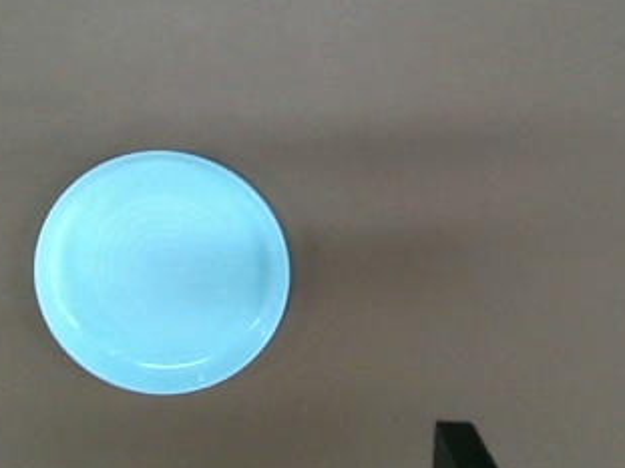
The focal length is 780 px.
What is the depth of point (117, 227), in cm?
57.9
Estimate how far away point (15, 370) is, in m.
0.601
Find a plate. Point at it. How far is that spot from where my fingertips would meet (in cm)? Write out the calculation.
Where the fingertips would meet: pixel (213, 440), depth ≈ 16.4 cm
Plate: pixel (163, 260), depth ≈ 58.3 cm
Forward = object depth − fingertip depth = 58.3 − 16.4 = 41.9 cm
Right of the fingertips ≈ -6.4 cm
Down from the fingertips ≈ 1.7 cm
Straight-line distance = √(forward² + right² + down²) = √(41.9² + (-6.4)² + 1.7²) = 42.4 cm
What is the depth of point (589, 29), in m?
0.555
